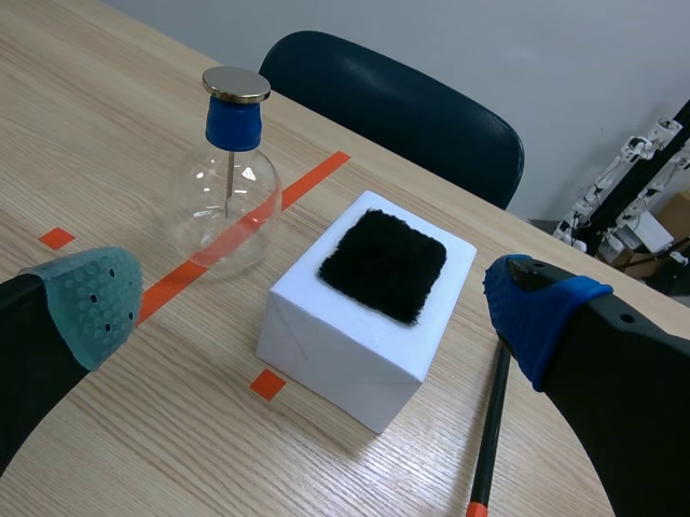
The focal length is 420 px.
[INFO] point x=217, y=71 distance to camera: 11.6 inches
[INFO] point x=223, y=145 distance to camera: 12.0 inches
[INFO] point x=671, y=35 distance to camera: 49.6 inches
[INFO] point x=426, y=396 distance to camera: 13.3 inches
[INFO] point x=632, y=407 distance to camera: 2.8 inches
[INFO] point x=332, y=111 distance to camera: 25.8 inches
